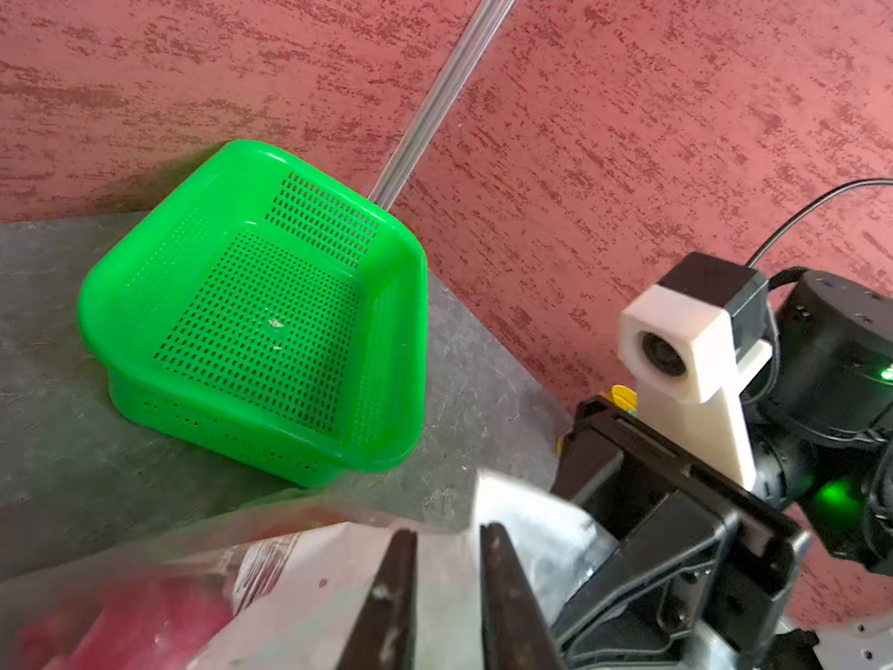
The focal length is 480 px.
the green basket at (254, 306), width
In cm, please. about 26.8 cm
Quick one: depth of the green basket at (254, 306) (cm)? about 51.9 cm
